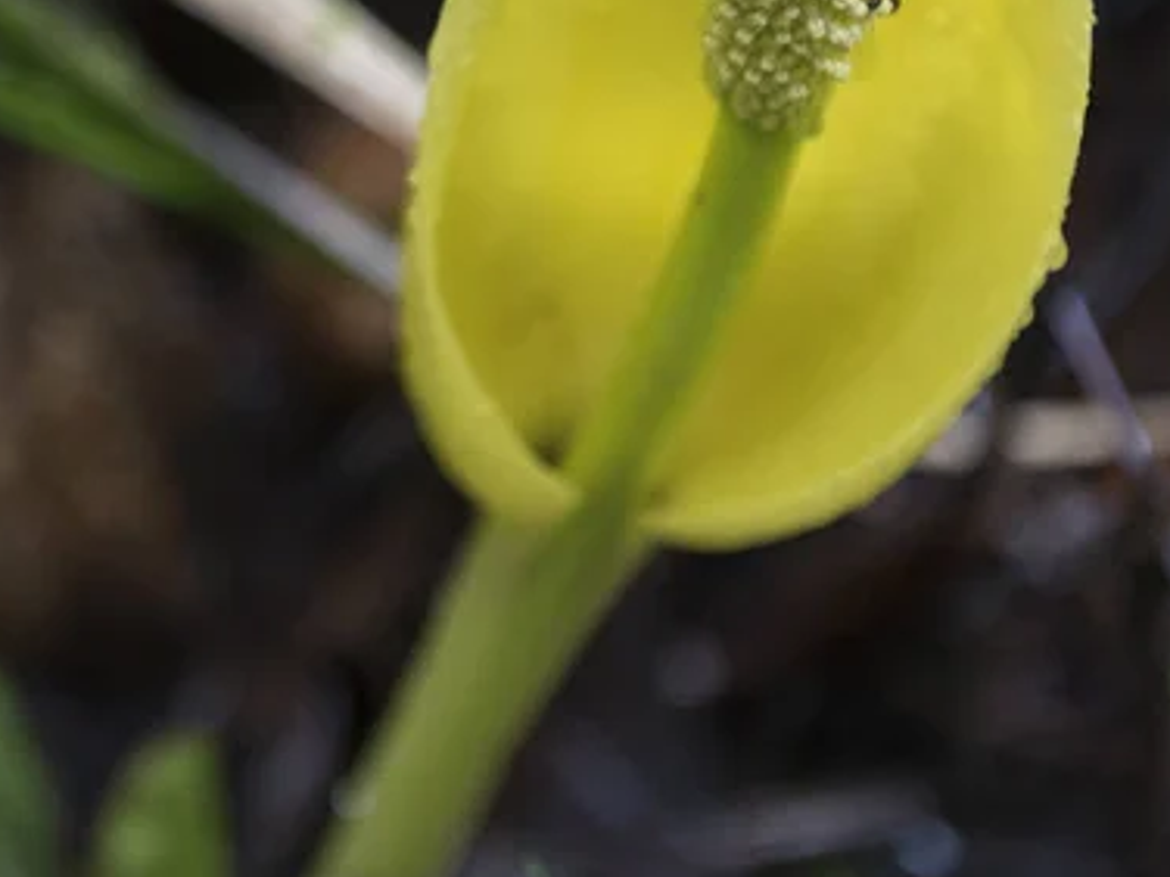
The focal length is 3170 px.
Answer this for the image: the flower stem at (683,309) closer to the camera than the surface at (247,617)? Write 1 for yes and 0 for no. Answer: 1
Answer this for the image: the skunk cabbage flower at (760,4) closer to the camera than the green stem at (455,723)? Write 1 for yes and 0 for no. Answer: 1
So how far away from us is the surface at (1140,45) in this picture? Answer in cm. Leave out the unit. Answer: 51.2
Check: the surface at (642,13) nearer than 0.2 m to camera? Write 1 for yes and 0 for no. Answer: 0
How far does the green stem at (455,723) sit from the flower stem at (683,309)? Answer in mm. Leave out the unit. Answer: 68
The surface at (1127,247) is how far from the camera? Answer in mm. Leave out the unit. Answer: 487
